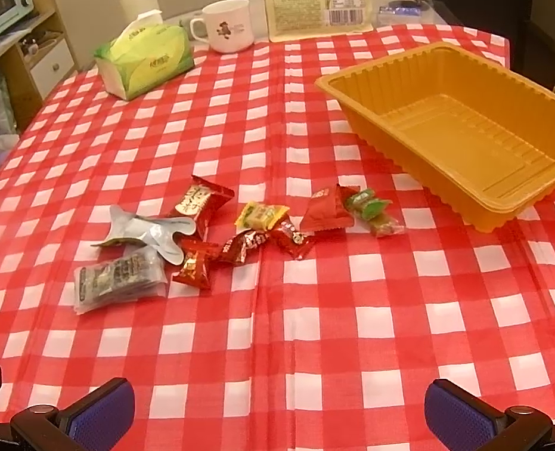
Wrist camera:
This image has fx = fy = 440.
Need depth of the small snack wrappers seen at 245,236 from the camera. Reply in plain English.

Approximately 39 centimeters.

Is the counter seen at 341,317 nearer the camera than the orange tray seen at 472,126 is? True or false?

true

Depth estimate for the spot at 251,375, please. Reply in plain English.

I'd estimate 31 centimeters.

